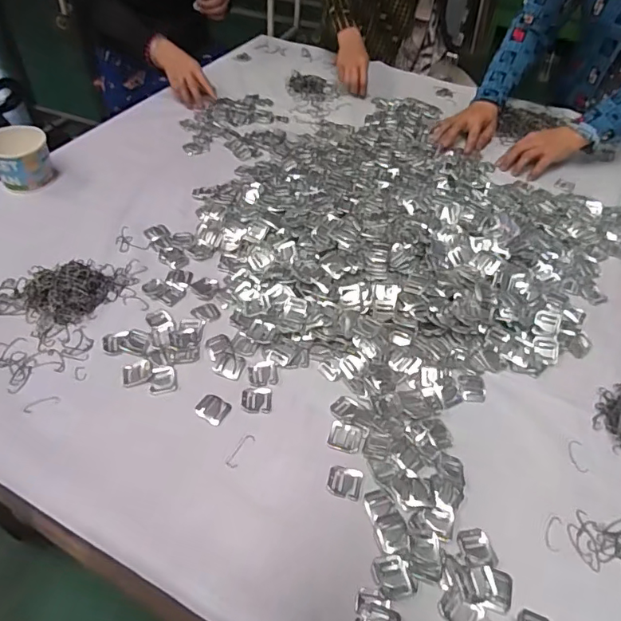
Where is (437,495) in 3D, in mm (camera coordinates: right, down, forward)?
(129, 188, 508)

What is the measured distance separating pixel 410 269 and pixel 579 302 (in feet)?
0.84

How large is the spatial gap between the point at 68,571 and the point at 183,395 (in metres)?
0.80

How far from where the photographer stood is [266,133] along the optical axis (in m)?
0.98

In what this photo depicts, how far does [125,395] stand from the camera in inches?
22.39

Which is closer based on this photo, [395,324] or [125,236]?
[395,324]

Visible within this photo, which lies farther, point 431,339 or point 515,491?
point 431,339

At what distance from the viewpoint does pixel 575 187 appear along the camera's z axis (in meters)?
0.92

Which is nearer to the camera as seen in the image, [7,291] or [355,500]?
[355,500]

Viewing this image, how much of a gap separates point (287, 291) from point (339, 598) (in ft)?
1.19

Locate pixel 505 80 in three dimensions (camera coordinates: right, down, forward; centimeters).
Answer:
(40.2, -47.5, 101.0)

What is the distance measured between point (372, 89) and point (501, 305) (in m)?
0.73

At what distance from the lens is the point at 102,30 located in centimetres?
121.3

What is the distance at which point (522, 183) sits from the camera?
919 mm

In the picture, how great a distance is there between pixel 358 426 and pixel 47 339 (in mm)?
396

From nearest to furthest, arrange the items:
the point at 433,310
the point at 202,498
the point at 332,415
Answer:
the point at 202,498, the point at 332,415, the point at 433,310

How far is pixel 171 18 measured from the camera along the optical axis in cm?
123.9

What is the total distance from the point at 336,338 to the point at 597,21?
34.64 inches

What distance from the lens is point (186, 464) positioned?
52.4cm

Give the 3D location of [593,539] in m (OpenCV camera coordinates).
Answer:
(0.280, 0.227, 0.497)

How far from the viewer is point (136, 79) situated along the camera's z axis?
1.29 meters

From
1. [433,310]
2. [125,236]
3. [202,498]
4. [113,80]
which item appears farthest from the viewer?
[113,80]

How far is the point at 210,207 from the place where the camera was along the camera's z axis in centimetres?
80.1
